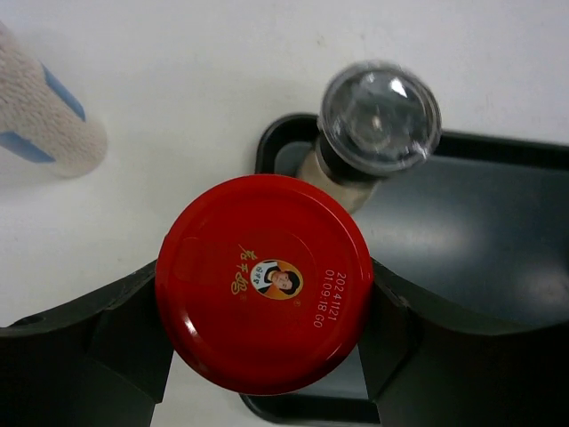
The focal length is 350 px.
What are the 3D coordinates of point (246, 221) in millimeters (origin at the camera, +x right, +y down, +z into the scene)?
(-10, 1, 108)

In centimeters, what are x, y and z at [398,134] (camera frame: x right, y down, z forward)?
(6.1, -4.2, 17.3)

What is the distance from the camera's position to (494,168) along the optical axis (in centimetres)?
31.9

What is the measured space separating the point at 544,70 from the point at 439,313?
39.2cm

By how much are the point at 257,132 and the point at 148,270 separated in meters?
0.220

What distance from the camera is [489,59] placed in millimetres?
343

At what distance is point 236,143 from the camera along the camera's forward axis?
0.308m

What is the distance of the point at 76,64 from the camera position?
1.025ft

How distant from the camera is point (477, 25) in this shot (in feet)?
1.146

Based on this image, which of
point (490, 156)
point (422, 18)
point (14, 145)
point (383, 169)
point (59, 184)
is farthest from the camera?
point (422, 18)

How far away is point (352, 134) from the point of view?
0.565ft

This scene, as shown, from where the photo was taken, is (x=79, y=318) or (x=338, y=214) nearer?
(x=79, y=318)

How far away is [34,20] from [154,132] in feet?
0.525

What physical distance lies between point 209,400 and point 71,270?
0.496 ft

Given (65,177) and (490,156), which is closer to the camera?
(65,177)

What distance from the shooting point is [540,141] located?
0.303 metres

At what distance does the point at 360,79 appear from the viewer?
0.178 m

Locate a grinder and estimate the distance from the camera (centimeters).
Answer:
[380,116], 17.4 centimeters

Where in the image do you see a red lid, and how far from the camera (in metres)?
(264, 283), 0.105 metres
